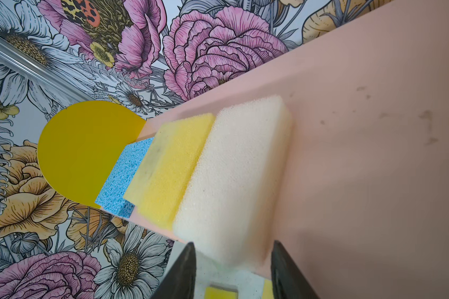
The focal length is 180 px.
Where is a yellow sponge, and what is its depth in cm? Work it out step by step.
Pixel: (155, 191)
Edges: (145, 217), (184, 119)
Size in the image = sqrt((184 - 145)^2 + (217 - 119)^2) = 105 px
Actual size ≈ 11.3 cm
Distance from the camera = focal length * actual size / size in the image = 180 * 11.3 / 105 = 19.4 cm
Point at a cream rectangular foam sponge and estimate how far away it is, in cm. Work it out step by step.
Pixel: (224, 215)
Edges: (215, 259), (248, 102)
Size in the image = sqrt((248 - 215)^2 + (259 - 102)^2) = 160 px
Actual size ≈ 11.4 cm
Distance from the camera = focal length * actual size / size in the image = 180 * 11.4 / 160 = 12.8 cm
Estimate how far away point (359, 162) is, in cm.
10.3
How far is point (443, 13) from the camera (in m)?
0.112
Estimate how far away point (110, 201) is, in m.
0.283
